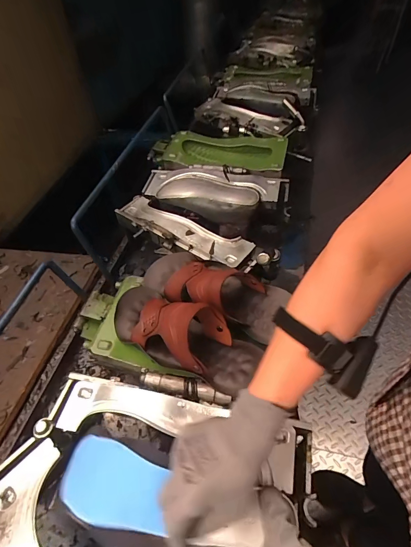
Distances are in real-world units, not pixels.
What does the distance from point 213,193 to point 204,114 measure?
577 millimetres

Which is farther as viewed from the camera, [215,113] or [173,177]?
[215,113]

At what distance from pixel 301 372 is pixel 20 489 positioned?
393 mm

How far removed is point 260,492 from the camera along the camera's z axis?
15.10 inches

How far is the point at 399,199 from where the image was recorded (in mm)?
279

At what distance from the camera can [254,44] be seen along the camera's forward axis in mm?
1644

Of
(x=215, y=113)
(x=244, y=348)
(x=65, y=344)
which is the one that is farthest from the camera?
(x=215, y=113)

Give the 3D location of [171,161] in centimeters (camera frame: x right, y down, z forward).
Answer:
(-9.8, -32.5, 94.9)

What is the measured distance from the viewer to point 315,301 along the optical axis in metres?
0.34

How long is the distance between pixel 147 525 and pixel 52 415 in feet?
0.74

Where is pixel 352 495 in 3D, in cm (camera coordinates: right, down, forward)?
(47.2, 71.1, 104.6)

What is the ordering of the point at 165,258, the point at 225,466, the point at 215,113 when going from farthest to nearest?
the point at 215,113 > the point at 165,258 > the point at 225,466

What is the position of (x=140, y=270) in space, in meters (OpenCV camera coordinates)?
(-0.179, -0.009, 0.895)

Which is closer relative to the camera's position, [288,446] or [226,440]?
[226,440]

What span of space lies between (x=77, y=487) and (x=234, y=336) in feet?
0.97

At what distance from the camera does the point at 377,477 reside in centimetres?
95.5

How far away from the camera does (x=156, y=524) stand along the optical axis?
0.36 meters

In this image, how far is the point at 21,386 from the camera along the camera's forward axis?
2.242ft

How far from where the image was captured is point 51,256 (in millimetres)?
929

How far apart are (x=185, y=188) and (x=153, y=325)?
1.409 ft

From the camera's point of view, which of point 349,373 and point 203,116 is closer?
point 349,373

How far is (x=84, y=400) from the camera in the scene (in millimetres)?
498

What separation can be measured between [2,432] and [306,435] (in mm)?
566
